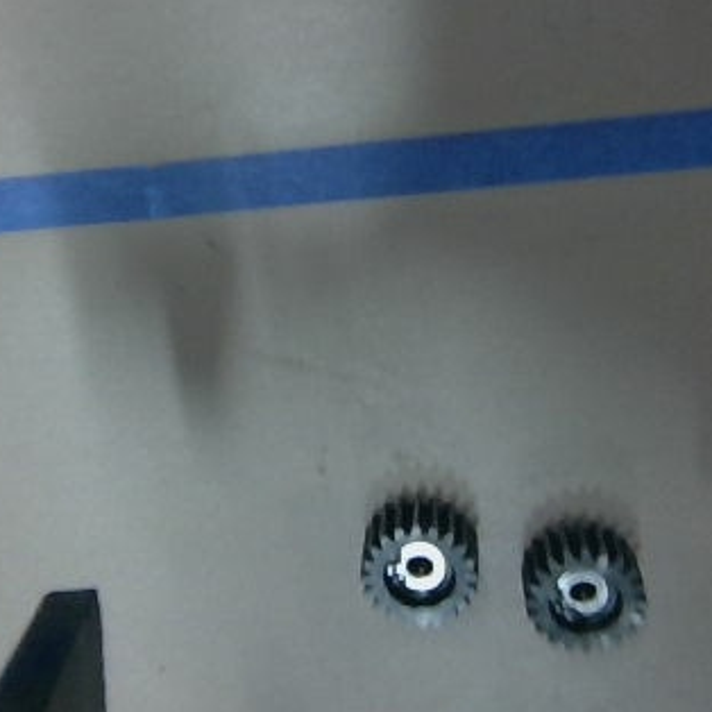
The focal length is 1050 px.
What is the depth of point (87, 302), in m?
0.205
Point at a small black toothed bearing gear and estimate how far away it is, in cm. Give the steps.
Pixel: (422, 554)
Edge pixels: (419, 495), (419, 626)
Size in pixels = 626 - 495 = 131 px
True size ≈ 2.6 cm
Distance from the camera = focal length * true size / size in pixels = 1050 * 2.6 / 131 = 20.8 cm
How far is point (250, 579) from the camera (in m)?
0.221
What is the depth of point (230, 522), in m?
0.217
